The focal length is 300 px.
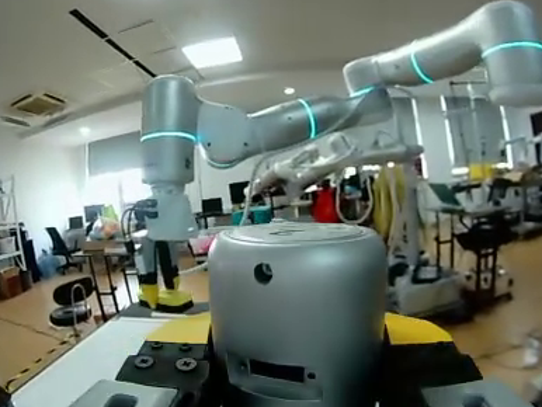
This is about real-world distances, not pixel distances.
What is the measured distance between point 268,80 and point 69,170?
14.339 feet

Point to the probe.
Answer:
[298, 362]

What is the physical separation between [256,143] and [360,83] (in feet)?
0.946

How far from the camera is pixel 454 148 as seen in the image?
175.83 inches

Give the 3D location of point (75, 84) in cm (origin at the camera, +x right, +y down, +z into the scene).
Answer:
(-254.5, -144.0, 296.3)

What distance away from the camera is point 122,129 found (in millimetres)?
4916

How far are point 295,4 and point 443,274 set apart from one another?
8.306 feet

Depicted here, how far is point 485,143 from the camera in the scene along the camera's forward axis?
148.57 inches

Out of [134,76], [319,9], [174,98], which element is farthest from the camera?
[134,76]

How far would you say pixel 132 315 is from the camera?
67.6 cm

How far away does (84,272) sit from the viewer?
4311 millimetres

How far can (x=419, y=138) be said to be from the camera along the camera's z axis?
472.3 centimetres

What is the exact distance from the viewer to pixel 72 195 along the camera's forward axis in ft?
16.665

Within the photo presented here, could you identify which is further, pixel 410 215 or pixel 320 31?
pixel 320 31

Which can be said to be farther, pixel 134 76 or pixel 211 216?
pixel 211 216

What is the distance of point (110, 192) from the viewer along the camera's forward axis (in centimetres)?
502.8

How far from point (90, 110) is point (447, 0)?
4.830 metres

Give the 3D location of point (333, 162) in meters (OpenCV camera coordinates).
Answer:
(0.318, -0.211, 1.484)
